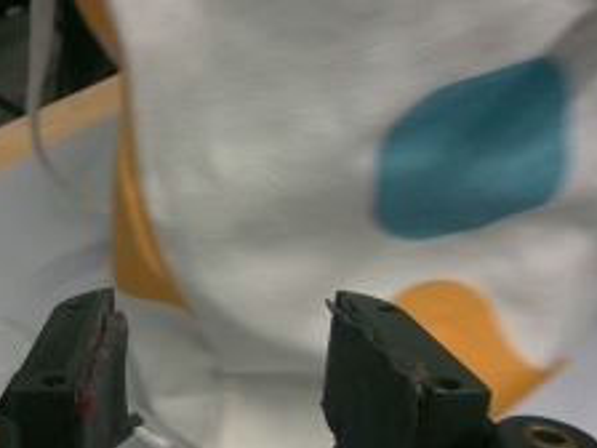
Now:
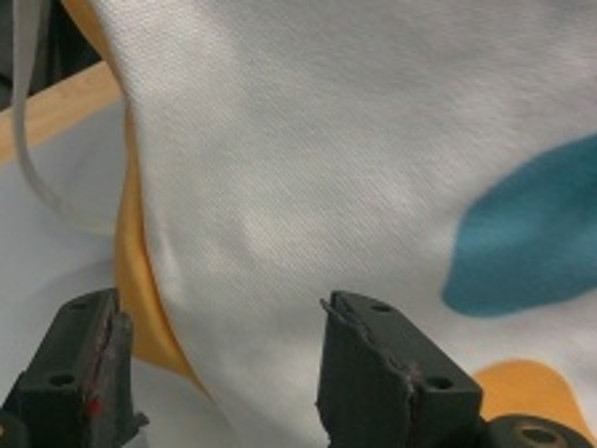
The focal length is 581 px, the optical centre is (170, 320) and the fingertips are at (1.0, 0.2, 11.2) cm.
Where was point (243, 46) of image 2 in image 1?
[208, 11]
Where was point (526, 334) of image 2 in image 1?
[448, 258]
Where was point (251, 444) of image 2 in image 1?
[226, 354]
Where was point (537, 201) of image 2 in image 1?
[438, 131]
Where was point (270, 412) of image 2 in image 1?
[235, 313]
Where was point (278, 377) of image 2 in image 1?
[242, 282]
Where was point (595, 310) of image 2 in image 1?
[507, 239]
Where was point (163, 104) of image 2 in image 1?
[148, 52]
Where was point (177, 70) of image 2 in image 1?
[159, 27]
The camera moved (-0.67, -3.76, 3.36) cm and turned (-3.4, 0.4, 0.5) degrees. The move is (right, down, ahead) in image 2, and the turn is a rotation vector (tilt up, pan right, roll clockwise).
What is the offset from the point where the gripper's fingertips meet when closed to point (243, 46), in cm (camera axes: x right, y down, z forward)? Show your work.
Match in image 1: (208, 11)
Lens distortion: small
Without the rotation = (208, 11) rotated by (3.4, -0.4, -0.5) degrees = (202, -35)
Shift in y = -35 - 46 = -81 px
Pixels from centre = -35 - 320 = -355 px
Depth = (focal length * move down - pixels from centre * move ahead) / shift = (581 * (-3.76) - (-355) * 3.36) / (-81) = (-2184.56 - (-1192.8)) / (-81) = -991.76 / (-81) = 12.2 cm
Right of the camera = (x - centre x) * depth / focal length = (243 - 170) * 12.2 / 581 = 1.5 cm
Down from the camera = (y - centre y) * depth / focal length = (46 - 320) * 12.2 / 581 = -5.8 cm
Offset = (right, down, depth) - fingertips = (1.5, -5.8, 12.2) - (1.0, 0.2, 11.2) = (0.5, -6.0, 1.0) cm
Between the fingers? no
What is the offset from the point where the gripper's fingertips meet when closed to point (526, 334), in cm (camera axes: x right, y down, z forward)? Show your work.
Match in image 1: (448, 258)
Lens distortion: small
Without the rotation = (448, 258) rotated by (3.4, -0.4, -0.5) degrees = (445, 221)
Shift in y = 221 - 334 = -113 px
Pixels from centre = 221 - 320 = -99 px
Depth = (focal length * move down - pixels from centre * move ahead) / shift = (581 * (-3.76) - (-99) * 3.36) / (-113) = (-2184.56 - (-332.64)) / (-113) = -1851.92 / (-113) = 16.4 cm
Right of the camera = (x - centre x) * depth / focal length = (526 - 170) * 16.4 / 581 = 10.0 cm
Down from the camera = (y - centre y) * depth / focal length = (334 - 320) * 16.4 / 581 = 0.4 cm
Offset = (right, down, depth) - fingertips = (10.0, 0.4, 16.4) - (1.0, 0.2, 11.2) = (9.0, 0.2, 5.2) cm
Between the fingers? no
